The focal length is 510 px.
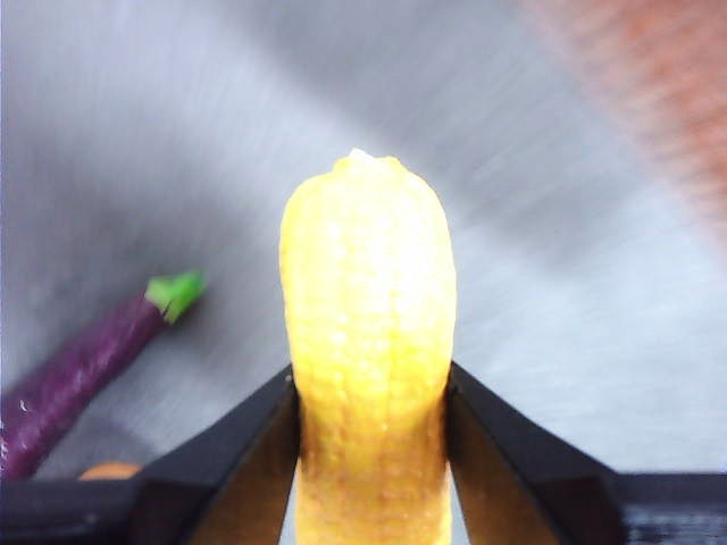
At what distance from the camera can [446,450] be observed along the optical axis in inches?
5.43

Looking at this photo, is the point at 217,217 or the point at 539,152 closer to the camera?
the point at 217,217

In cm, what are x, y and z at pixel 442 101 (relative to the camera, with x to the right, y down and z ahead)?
(5.3, -13.0, 39.1)

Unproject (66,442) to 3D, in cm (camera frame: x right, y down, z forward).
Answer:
(-17.5, 9.7, 29.7)

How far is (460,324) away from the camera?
0.350 metres

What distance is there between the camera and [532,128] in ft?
1.298

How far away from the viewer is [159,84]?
36.0 centimetres

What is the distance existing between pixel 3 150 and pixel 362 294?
331mm

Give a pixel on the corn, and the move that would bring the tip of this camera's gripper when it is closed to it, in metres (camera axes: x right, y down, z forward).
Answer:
[368,342], offset (-0.001, -0.011, -0.016)

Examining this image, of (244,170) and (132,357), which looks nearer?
(132,357)

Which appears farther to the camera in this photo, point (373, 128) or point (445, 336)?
point (373, 128)

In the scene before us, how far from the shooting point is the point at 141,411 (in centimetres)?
30.6

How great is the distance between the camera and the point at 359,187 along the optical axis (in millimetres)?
119

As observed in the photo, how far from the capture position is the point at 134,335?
0.963 ft

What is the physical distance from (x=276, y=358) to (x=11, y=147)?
0.219m

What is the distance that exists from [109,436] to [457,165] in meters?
0.288

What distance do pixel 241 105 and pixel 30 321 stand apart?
0.194m

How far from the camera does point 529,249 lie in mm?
371
